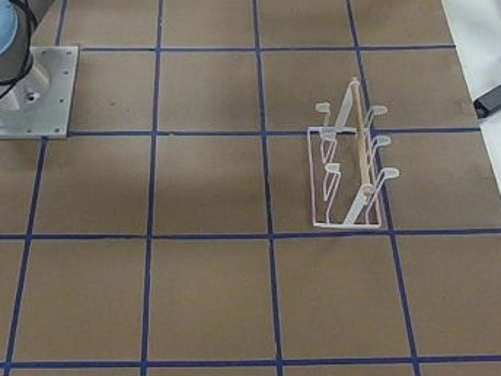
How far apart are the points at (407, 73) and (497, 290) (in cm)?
51.9
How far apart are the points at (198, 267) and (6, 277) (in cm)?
36.8
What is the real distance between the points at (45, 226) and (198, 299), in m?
0.341
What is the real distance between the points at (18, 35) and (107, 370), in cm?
65.2
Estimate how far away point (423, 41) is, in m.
1.306
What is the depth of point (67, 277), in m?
1.027
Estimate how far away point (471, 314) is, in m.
0.983
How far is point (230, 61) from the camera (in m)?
1.282
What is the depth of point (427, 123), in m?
1.190
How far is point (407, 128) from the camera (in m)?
1.183
